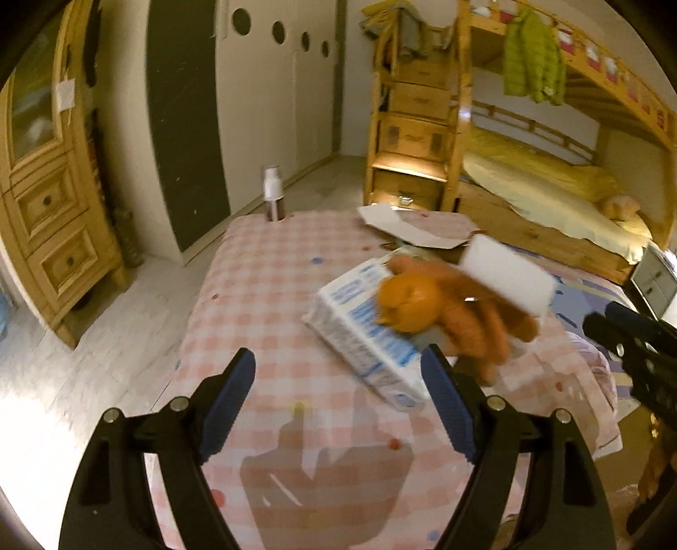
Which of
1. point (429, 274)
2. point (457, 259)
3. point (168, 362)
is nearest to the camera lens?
point (429, 274)

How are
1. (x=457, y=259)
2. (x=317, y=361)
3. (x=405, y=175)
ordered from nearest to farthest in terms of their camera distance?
(x=317, y=361)
(x=457, y=259)
(x=405, y=175)

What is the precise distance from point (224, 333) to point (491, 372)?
24.4cm

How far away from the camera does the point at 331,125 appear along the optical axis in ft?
7.014

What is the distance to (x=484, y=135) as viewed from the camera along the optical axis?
1.721 metres

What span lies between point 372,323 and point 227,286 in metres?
0.194

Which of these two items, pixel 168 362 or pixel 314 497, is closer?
pixel 314 497

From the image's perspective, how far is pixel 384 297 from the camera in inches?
6.76

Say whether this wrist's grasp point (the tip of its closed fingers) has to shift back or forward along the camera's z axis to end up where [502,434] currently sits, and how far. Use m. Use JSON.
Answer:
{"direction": "back", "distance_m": 0.076}

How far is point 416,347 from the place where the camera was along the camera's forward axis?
0.558 ft

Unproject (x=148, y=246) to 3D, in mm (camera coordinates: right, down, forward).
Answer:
(-929, -194, 1024)

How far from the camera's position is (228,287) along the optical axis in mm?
290

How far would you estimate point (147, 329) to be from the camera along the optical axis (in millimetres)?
746

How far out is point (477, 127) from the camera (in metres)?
1.848

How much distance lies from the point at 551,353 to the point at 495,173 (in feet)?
4.014

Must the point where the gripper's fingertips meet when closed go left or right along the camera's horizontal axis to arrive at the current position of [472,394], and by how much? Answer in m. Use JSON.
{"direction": "right", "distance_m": 0.047}

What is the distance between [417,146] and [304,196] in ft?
2.637

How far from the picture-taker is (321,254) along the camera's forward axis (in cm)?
34.5

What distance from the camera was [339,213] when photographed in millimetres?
441

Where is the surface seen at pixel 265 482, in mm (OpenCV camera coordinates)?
(-49, 134, 136)

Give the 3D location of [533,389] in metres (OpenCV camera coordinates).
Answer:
(0.189, 0.100, 0.184)

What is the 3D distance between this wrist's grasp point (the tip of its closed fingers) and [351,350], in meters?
0.052

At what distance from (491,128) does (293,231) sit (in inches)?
103.83

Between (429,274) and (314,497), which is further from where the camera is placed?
(429,274)

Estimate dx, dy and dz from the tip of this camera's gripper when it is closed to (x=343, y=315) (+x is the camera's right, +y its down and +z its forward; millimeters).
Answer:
(4, -15, 42)
